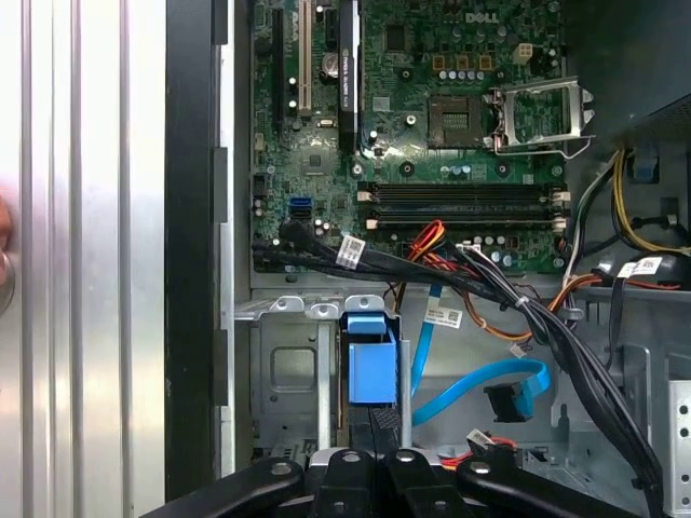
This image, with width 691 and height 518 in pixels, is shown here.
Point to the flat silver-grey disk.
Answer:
[4,285]

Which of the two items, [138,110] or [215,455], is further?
[138,110]

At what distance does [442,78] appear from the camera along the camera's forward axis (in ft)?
1.08

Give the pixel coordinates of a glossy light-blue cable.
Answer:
[475, 382]

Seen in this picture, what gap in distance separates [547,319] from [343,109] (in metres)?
0.18

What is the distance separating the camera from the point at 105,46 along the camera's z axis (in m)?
0.35

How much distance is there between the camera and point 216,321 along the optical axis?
0.18 m

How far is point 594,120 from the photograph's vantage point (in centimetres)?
30.7

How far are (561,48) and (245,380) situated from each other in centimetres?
36.0

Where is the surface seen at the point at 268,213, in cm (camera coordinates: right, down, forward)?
(-5.7, -3.9, 33.0)

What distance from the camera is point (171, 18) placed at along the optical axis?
0.17 m

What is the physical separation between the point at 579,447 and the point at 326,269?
0.24m

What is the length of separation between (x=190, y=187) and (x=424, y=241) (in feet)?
0.49

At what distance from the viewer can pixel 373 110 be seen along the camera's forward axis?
335mm

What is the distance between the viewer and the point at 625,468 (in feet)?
0.90

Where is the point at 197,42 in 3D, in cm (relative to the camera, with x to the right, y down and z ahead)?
(-6.0, -9.1, 17.5)

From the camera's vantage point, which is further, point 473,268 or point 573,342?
point 473,268

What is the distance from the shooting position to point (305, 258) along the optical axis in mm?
277

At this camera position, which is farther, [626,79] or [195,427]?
[626,79]
